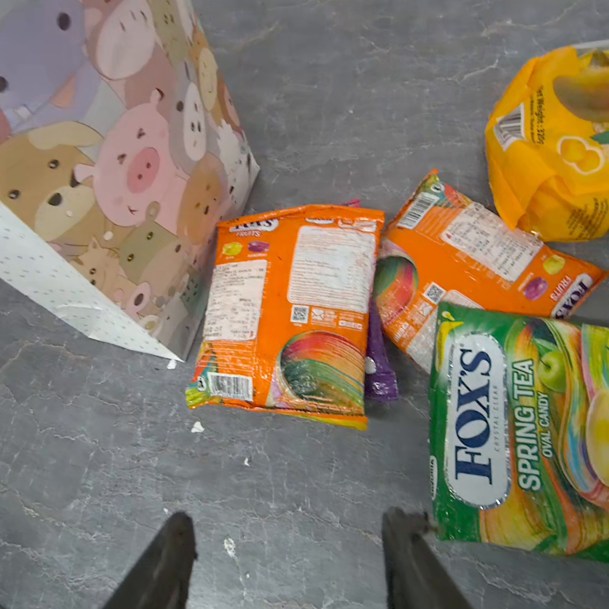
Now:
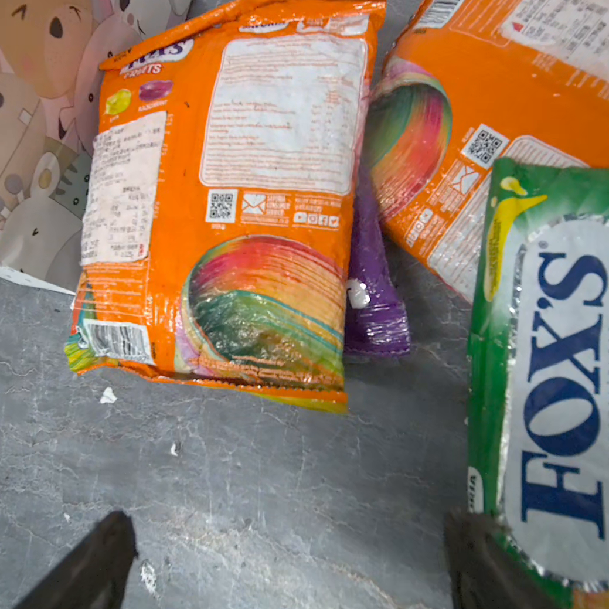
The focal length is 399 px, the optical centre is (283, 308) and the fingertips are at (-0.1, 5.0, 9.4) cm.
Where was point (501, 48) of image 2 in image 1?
[441, 245]
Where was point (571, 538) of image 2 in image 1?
[478, 485]
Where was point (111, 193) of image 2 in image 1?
[230, 300]
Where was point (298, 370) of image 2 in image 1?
[340, 404]
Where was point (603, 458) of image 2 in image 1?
[491, 448]
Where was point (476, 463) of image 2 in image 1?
[434, 453]
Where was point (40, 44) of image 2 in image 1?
[199, 219]
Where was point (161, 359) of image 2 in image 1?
[258, 397]
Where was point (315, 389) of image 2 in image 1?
[349, 415]
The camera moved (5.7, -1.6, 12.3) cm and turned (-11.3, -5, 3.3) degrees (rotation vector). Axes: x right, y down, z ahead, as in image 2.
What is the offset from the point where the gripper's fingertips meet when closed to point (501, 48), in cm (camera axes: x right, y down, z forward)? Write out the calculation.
Same point in image 1: (441, 245)
Lens distortion: small
Corrected for the turn = (441, 245) rotated by (11.3, 5, -3.3) degrees = (487, 145)
Shift in y = 145 − 48 = 97 px
Pixels from centre = 145 − 308 = -163 px
Depth = (focal length × move down − pixels from centre × move ahead) ÷ shift = (399 × (-1.6) − (-163) × 12.3) ÷ 97 = (-638.4 − (-2004.9)) ÷ 97 = 1366.5 ÷ 97 = 14.1 cm
Right of the camera ≈ 7.7 cm
Down from the camera ≈ -8.6 cm
Offset = (right, down, depth) − fingertips = (7.7, -8.6, 14.1) − (-0.1, 5.0, 9.4) = (7.8, -13.6, 4.7) cm
Between the fingers? no
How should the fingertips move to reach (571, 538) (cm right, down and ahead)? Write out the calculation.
Same point in image 1: (478, 485)
Lens distortion: small
Corrected for the turn = (478, 485) rotated by (11.3, 5, -3.3) degrees = (517, 391)
Shift in y = 391 − 538 = -147 px
Pixels from centre = 391 − 308 = 83 px
Depth = (focal length × move down − pixels from centre × move ahead) ÷ shift = (399 × (-1.6) − 83 × 12.3) ÷ (-147) = (-638.4 − 1020.9) ÷ (-147) = -1659.3 ÷ (-147) = 11.3 cm
Right of the camera ≈ 8.1 cm
Down from the camera ≈ 6.2 cm
Offset = (right, down, depth) − fingertips = (8.1, 6.2, 11.3) − (-0.1, 5.0, 9.4) = (8.2, 1.2, 1.9) cm
Between the fingers? no
